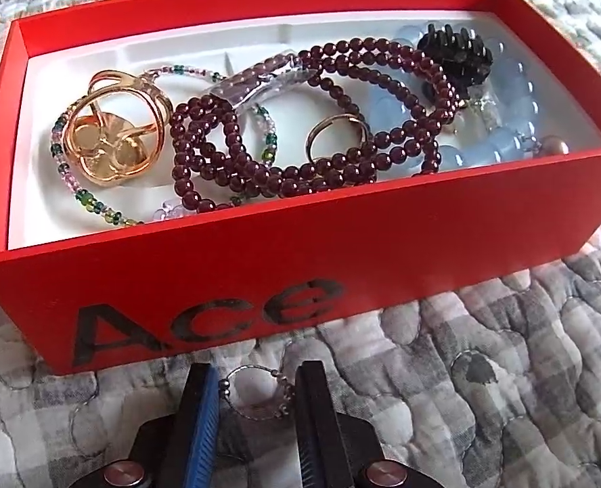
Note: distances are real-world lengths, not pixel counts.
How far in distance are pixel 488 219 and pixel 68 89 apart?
123 millimetres

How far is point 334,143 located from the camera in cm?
13.5

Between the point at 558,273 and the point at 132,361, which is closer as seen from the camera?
the point at 132,361

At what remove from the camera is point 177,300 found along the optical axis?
0.353 ft

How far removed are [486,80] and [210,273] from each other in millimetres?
111

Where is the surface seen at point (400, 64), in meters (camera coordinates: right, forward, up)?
(0.029, 0.134, 0.051)

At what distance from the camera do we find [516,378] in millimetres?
137

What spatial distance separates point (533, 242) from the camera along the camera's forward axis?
0.468 feet

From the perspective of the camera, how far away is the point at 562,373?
138 millimetres

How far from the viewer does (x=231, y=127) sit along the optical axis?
0.120 meters

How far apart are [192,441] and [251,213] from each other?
0.044 m

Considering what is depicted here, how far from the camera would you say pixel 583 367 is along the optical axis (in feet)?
0.459

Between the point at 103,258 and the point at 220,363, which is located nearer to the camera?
the point at 103,258

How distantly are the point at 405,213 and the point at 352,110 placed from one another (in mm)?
47

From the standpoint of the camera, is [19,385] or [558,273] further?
[558,273]

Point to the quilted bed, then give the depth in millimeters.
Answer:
(565, 463), 122 millimeters

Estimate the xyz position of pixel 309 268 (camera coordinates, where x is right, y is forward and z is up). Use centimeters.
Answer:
(0.2, 11.2, -0.5)

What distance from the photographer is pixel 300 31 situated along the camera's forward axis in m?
0.155
